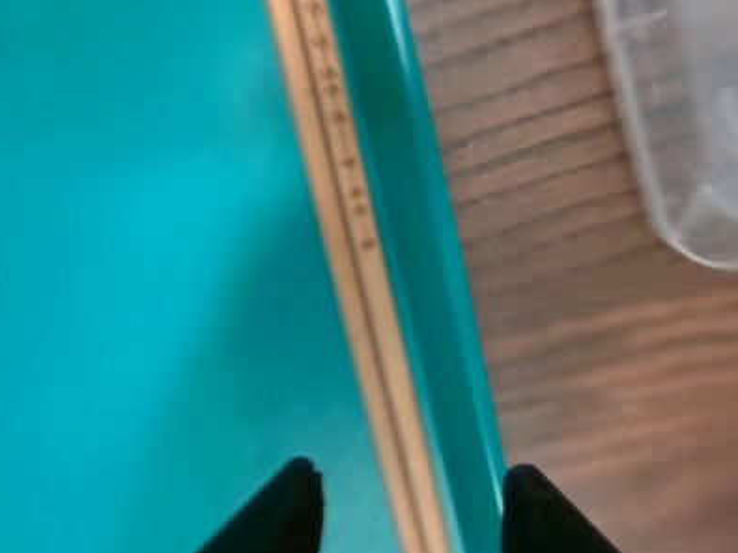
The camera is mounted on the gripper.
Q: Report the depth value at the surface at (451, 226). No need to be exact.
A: Maybe 0.15 m.
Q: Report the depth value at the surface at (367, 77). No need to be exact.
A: Maybe 0.15 m.
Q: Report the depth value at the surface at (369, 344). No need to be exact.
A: Maybe 0.17 m.
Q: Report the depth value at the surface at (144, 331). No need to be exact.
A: Maybe 0.17 m.
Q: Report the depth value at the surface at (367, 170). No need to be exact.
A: Maybe 0.16 m.
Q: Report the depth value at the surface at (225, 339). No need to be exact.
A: Maybe 0.17 m.
